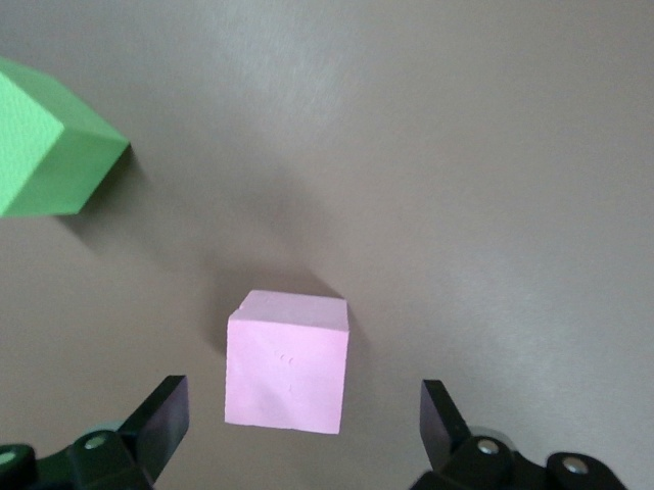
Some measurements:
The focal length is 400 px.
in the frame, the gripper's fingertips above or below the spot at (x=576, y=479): above
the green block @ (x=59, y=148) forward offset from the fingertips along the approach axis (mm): 47
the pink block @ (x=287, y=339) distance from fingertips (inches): 2
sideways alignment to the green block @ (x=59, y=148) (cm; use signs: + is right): -13
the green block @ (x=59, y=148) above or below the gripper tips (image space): above
